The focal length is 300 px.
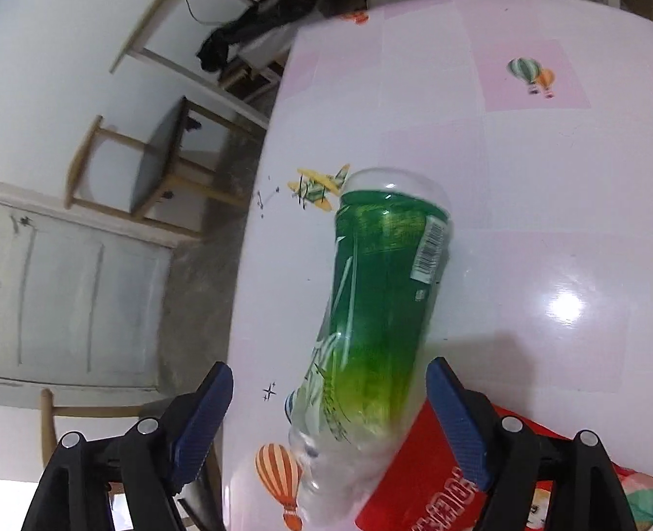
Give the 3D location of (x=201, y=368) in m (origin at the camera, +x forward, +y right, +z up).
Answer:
(1.172, -0.547, -0.441)

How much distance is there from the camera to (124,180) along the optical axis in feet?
3.45

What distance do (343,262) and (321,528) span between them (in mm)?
231

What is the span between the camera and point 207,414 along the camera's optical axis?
8.2cm

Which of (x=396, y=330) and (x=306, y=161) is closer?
(x=396, y=330)

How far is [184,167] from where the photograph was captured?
4.106ft

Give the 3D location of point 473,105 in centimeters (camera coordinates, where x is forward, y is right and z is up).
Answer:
(20.3, 12.1, 13.6)

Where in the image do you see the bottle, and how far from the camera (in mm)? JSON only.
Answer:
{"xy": [379, 307], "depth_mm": 146}

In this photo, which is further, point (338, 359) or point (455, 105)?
point (455, 105)

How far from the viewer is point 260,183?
0.34 m

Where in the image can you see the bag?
[428,502]

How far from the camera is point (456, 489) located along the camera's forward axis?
0.13 meters

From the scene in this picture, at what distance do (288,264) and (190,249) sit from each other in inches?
51.36

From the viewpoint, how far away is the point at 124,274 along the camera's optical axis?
1.27m

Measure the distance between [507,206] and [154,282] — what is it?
1624 millimetres

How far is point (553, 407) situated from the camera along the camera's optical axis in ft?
0.42

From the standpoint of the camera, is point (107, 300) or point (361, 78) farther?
point (107, 300)

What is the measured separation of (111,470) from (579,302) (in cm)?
23.2

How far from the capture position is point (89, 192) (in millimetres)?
930
